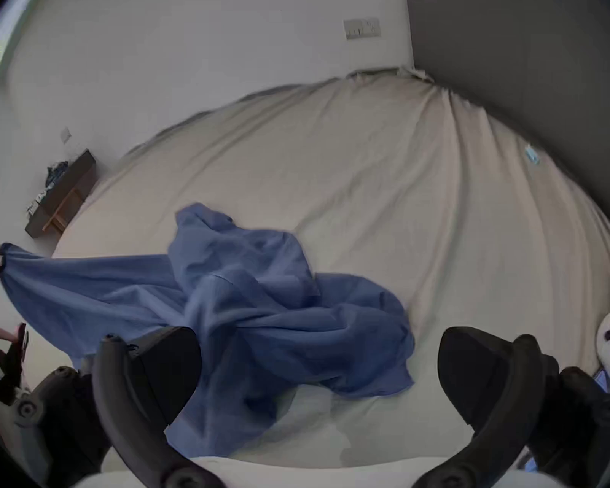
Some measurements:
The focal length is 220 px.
Question: The point at [227, 392] — depth? I need it in cm. Round it. Answer in a sentence.
Answer: Along the camera's viewing axis, the point at [227, 392] is 12cm out.

Question: How far is the point at [408, 323] to the point at [425, 331]? I need it in cm. Round it. Answer in a sentence.
Answer: The distance separating the point at [408, 323] and the point at [425, 331] is roughly 2cm.

Question: Straight-line distance, the point at [231, 169] to the point at [453, 311]? I need it in cm. Round it. Tell me briefly.
Answer: Straight-line distance, the point at [231, 169] to the point at [453, 311]: 47cm.

Question: I need to know which is nearer the camera, the point at [425, 331] or the point at [258, 93]. Answer in a sentence.
Answer: Of the two, the point at [425, 331] and the point at [258, 93], the one nearest the camera is the point at [425, 331].

Question: What's the straight distance from the point at [227, 392] over to the point at [258, 93]? I need it in cm. Round it. Answer in a sentence.
Answer: The point at [258, 93] lies at a distance from the point at [227, 392] of about 122cm.

Question: Given the point at [408, 323] and the point at [231, 169], return the one closer to the camera. Answer in a sentence.
Answer: Weighing the point at [408, 323] against the point at [231, 169] for camera distance, the nearer is the point at [408, 323].

